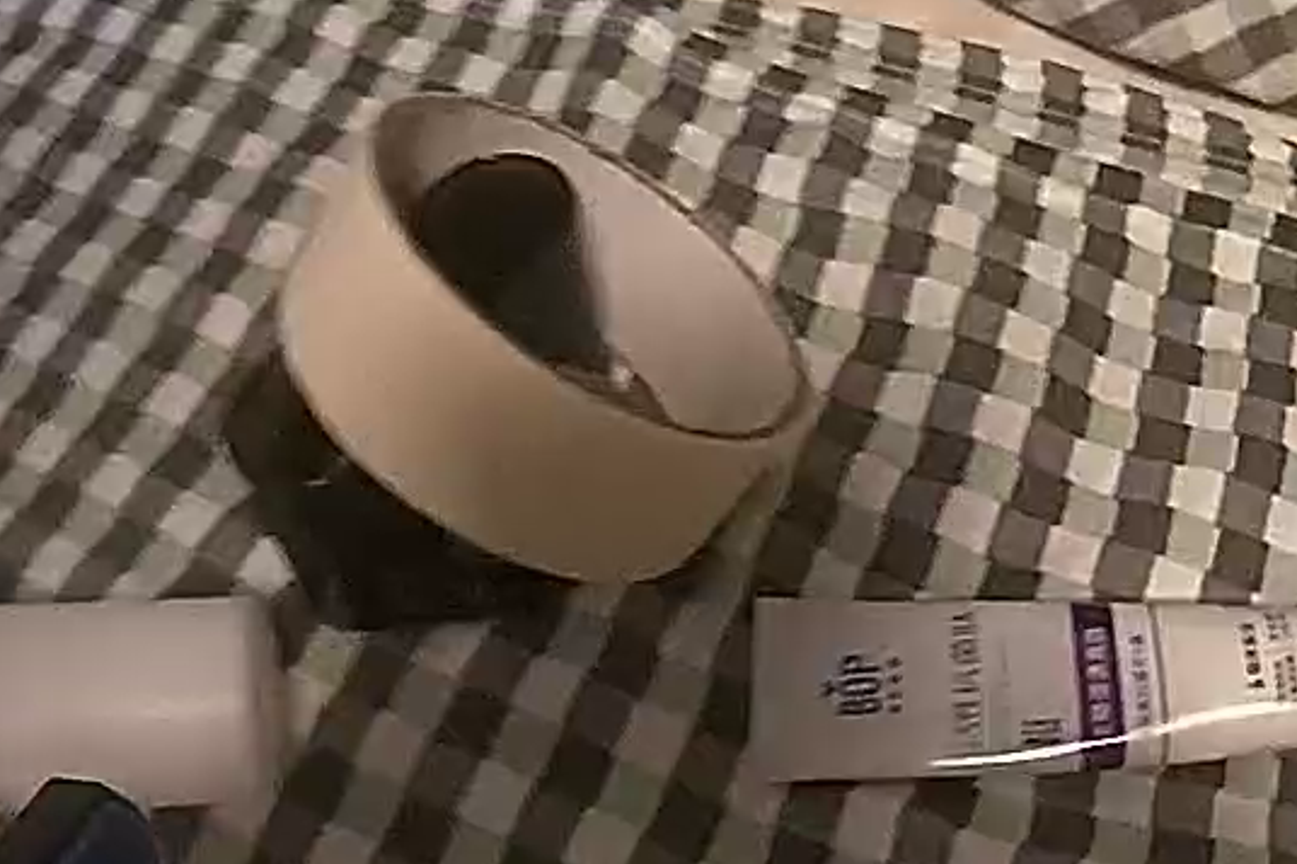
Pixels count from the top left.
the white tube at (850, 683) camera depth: 9.3 inches.
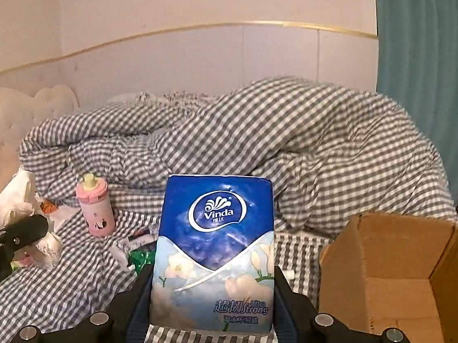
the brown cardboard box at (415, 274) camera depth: 15.0 inches.
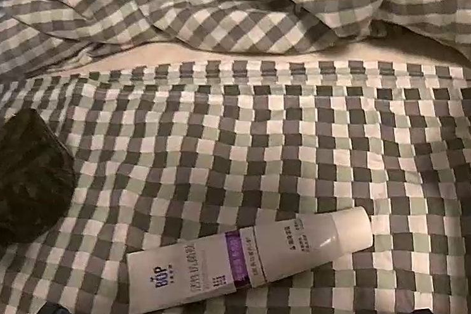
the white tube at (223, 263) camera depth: 6.8 inches.
